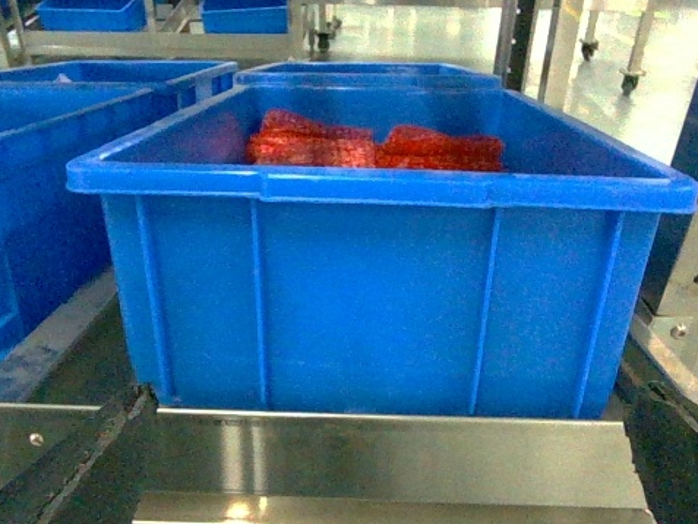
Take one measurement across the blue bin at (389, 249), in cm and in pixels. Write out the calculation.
Real span ≈ 30.9 cm
Opposite edges: (111, 243), (647, 256)
Span in the image = √((647 - 111)² + (256 - 243)²) = 536 px
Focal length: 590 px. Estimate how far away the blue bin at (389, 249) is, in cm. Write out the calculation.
Distance = focal length · real span / span in the image = 590 · 30.9 / 536 = 34.0 cm
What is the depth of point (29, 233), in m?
0.470
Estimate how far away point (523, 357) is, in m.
0.361
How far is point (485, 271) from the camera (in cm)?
33.6
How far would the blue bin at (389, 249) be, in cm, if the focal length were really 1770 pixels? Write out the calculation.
Distance = focal length · real span / span in the image = 1770 · 30.9 / 536 = 102.0 cm
